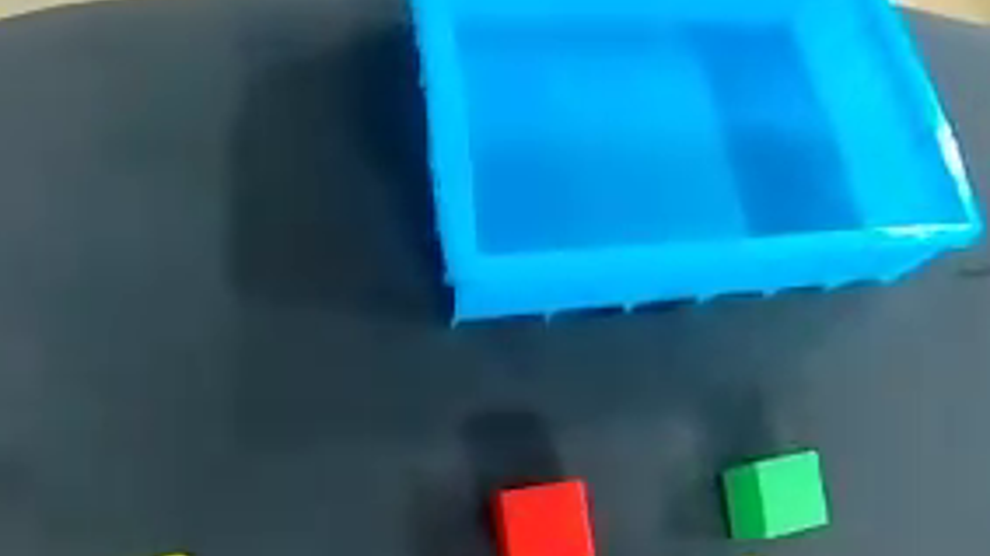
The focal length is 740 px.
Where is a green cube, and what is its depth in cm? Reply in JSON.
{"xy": [774, 491], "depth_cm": 25.4}
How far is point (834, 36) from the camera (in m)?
0.328
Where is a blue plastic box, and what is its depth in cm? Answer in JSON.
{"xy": [680, 124], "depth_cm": 33.2}
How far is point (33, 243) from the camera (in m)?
0.282
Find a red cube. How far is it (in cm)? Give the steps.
Pixel: (540, 529)
Opposite edges: (493, 539), (593, 521)
Span in pixels = sqrt((593 - 493)^2 + (539 - 521)^2) = 102 px
Physical span: about 3.5 cm
Depth = focal length * physical span / span in pixels = 740 * 3.5 / 102 = 25.4 cm
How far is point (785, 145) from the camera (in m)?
0.335
